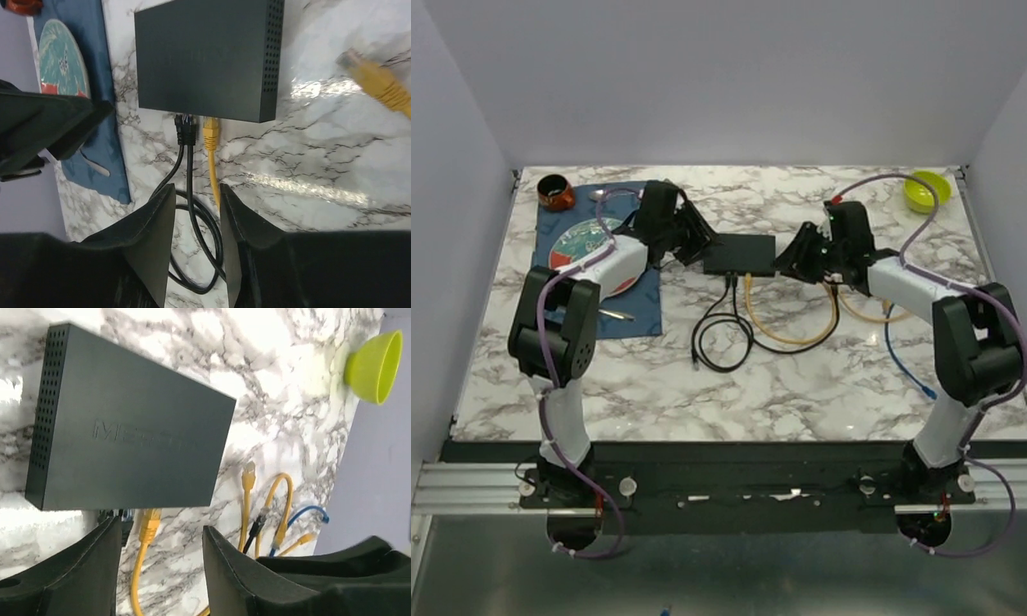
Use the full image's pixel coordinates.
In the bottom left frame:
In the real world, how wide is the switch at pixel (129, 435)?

The real-world width of the switch at pixel (129, 435) is close to 9.7 cm.

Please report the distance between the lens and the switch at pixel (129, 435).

Relative to the camera, the switch at pixel (129, 435) sits at a depth of 19.4 cm.

